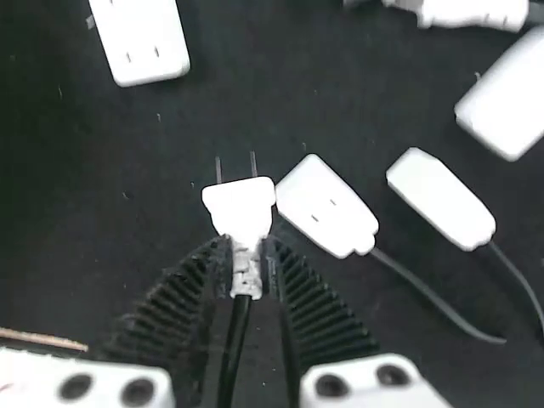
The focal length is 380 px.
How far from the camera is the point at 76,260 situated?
0.22 m

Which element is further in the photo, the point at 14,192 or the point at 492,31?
the point at 14,192

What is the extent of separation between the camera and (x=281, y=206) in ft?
0.61

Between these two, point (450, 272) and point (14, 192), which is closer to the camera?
point (14, 192)

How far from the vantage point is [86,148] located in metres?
0.19

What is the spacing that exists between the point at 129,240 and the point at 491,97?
192mm

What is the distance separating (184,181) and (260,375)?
14.6 cm

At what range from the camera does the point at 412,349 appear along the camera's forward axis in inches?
9.88

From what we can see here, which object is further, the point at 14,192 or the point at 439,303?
the point at 439,303

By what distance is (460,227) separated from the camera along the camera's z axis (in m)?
0.18

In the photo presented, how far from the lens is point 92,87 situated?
0.592ft

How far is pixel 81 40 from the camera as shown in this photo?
172 millimetres

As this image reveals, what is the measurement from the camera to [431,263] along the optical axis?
222 millimetres

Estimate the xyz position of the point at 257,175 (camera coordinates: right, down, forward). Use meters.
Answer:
(-0.005, -0.012, 0.199)

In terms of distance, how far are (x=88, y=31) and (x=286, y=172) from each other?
11.1 cm

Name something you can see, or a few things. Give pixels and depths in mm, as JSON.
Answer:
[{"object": "outlet block", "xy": [325, 207], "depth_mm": 185}]

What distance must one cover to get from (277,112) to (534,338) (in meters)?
0.22

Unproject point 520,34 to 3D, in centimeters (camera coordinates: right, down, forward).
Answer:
(11.2, -7.3, 17.1)
